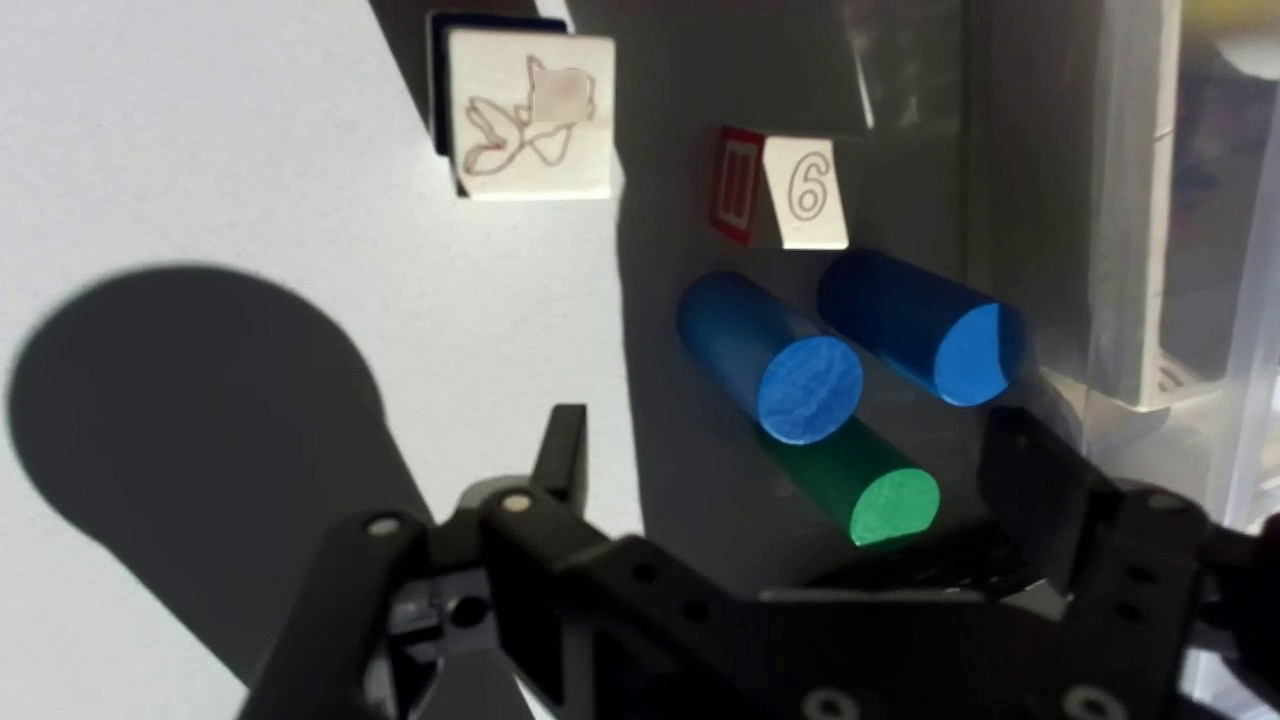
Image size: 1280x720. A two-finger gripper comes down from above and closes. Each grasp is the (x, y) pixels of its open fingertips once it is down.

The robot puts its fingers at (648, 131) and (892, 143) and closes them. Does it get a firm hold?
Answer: Yes

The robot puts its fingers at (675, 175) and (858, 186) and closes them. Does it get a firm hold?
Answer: Yes

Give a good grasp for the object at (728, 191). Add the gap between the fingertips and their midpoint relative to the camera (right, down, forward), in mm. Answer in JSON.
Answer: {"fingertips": [[667, 153], [871, 169]], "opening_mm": 65, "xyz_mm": [37, -57, 210]}

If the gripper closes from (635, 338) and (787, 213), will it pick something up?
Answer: No

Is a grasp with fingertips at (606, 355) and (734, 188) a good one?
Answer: No

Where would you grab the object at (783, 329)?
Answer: [[698, 416], [818, 276]]

